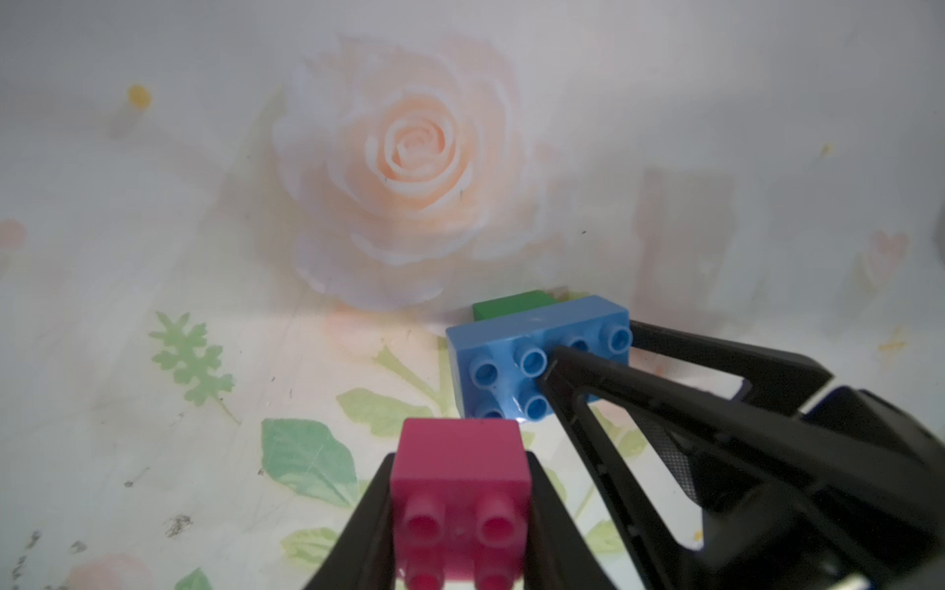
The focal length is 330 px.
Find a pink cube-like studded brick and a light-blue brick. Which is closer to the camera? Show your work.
Pink cube-like studded brick: at (460, 478), depth ≈ 7.4 cm
Light-blue brick: at (500, 349), depth ≈ 11.6 cm
Comparison: 7.4 < 11.6
Answer: pink cube-like studded brick
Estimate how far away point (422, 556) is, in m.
0.075
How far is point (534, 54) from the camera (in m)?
0.132
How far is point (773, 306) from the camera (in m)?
0.190
